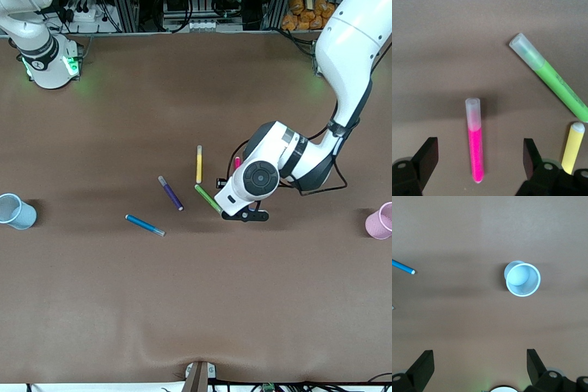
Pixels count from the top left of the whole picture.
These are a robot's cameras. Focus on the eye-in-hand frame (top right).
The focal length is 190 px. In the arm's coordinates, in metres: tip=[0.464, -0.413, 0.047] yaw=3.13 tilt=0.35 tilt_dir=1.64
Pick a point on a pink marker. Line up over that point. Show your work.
Pink marker: pixel (475, 141)
Where the gripper would land: (481, 116)
Offset right in the picture ≈ -0.009 m
Offset up in the picture ≈ -0.035 m
Picture right, in the arm's axes = (cos(yaw), sin(yaw)) = (cos(3.13), sin(3.13)) = (-1.000, 0.012)
Picture up, in the arm's axes = (-sin(yaw), cos(yaw)) = (-0.012, -1.000)
Move = offset right · picture right + offset up · picture up = -0.009 · (-1.000, 0.012) + (-0.035) · (-0.012, -1.000) = (0.009, 0.035) m
New position = tip + move = (0.464, -0.413) + (0.009, 0.035) = (0.473, -0.378) m
Length of the move = √(0.009² + 0.035²) = 0.036 m
Lined up before the move (within 0.02 m)? 0.036 ≥ 0.02, so no
